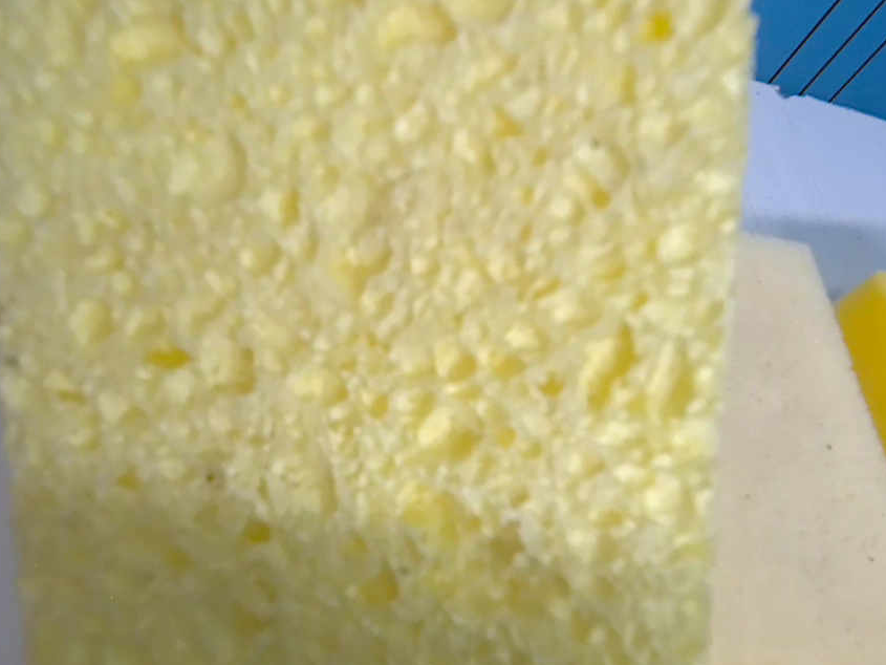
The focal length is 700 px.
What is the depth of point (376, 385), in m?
0.069
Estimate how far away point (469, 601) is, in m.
0.073
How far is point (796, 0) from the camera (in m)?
0.408
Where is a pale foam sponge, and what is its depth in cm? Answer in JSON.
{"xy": [358, 135], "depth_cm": 6.5}
